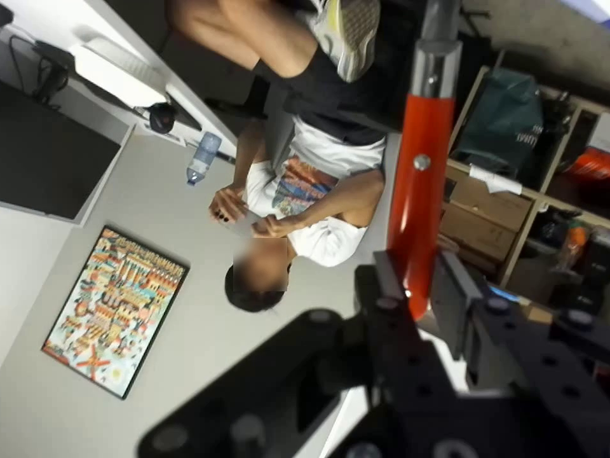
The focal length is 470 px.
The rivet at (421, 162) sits 0.15 m from the camera.
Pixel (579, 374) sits 0.09 m from the camera.
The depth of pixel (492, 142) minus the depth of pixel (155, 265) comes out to -0.97 m.
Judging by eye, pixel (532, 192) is 1.66 m from the camera.
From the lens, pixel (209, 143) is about 1.82 m away.
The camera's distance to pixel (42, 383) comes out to 2.72 m.
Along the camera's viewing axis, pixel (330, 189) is 1.66 m out.
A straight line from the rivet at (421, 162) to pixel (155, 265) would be 2.65 m long.
